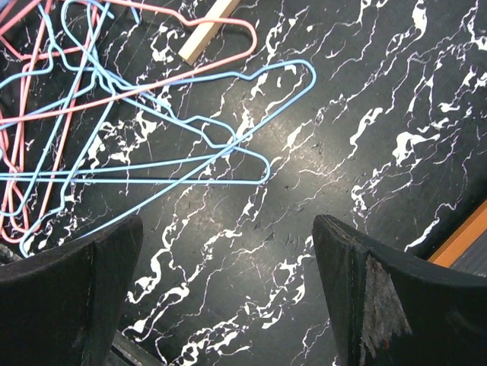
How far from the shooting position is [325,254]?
0.428 ft

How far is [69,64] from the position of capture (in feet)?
1.15

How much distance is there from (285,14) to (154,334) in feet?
1.40

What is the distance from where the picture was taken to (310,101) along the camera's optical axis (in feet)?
1.14

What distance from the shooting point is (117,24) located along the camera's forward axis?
0.34 meters

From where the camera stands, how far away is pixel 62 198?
34.3 cm

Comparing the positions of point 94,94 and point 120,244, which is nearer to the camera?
point 120,244

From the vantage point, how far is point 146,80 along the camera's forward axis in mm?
351

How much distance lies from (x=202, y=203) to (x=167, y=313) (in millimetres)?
154

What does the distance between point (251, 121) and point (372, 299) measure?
11.33 inches

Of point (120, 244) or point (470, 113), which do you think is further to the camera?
point (470, 113)

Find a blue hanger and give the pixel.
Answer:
[187, 160]

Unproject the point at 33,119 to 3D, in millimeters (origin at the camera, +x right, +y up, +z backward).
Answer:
(-242, 77, -341)

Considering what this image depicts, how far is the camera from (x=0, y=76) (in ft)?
1.17

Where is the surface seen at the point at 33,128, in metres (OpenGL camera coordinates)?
(-0.258, 0.069, -0.363)

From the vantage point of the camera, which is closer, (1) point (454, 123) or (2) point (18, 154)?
(1) point (454, 123)

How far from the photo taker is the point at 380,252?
0.306 feet

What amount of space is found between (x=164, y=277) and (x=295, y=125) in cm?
25.0
